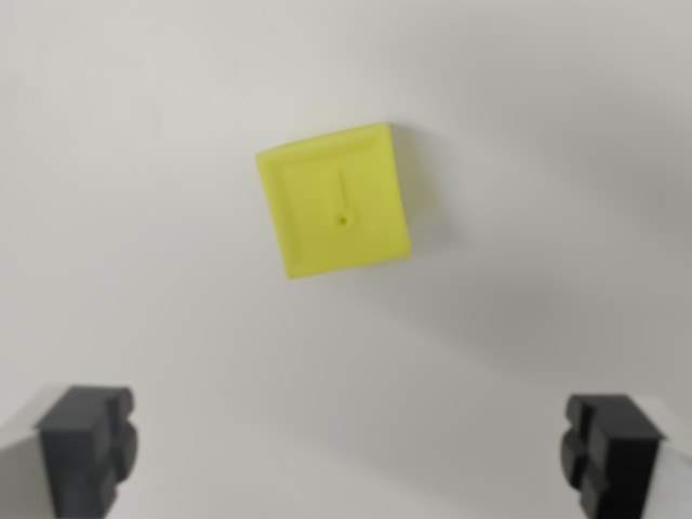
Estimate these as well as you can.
Query: What distance is the surface at (x=529, y=226) from the camera at?
a) 6.6 centimetres
b) 13.4 centimetres
c) 56.5 centimetres
d) 27.6 centimetres
Result: d
Query: What distance is the surface at (x=89, y=378) from the camera at?
a) 30.0 centimetres
b) 14.0 centimetres
Result: a
Query: What distance is the surface at (x=378, y=128) from the camera at?
a) 191.9 centimetres
b) 93.0 centimetres
c) 21.8 centimetres
d) 45.0 centimetres
Result: c
Query: What distance is the surface at (x=125, y=16) from the camera at?
a) 55.1 centimetres
b) 25.6 centimetres
c) 255.6 centimetres
d) 118.6 centimetres
Result: b
Query: What distance is the surface at (x=104, y=224) from the camera at?
a) 59.8 centimetres
b) 27.9 centimetres
Result: b
Query: What distance is the surface at (x=211, y=482) from the camera at?
a) 45.1 centimetres
b) 31.4 centimetres
Result: b
Query: the surface at (x=298, y=266) further than 53 centimetres from cam
a) Yes
b) No
Result: b
Query: How far is the surface at (x=298, y=266) away from the surface at (x=89, y=378)?
a) 15.2 centimetres
b) 7.5 centimetres
Result: a
